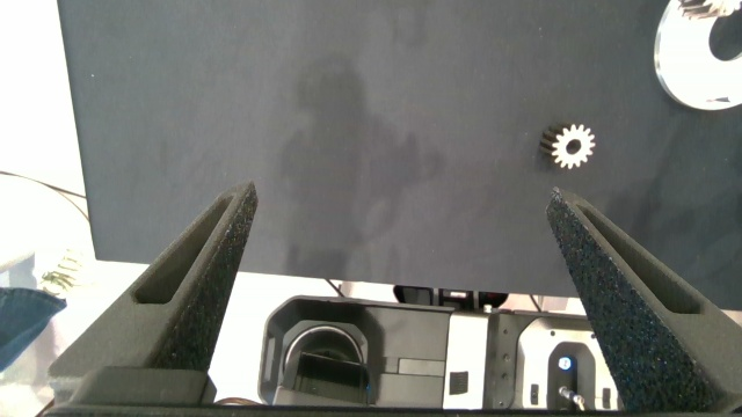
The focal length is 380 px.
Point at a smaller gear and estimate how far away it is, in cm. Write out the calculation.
Position in the image: (568, 144)
Opposite edges: (567, 125), (567, 167)
Size in pixels = 167 - 125 = 42 px
Actual size: about 3.9 cm
Distance = focal length * actual size / size in pixels = 380 * 3.9 / 42 = 35.3 cm
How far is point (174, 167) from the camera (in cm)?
36.2
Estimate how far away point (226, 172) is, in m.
0.37
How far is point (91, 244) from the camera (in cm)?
40.7
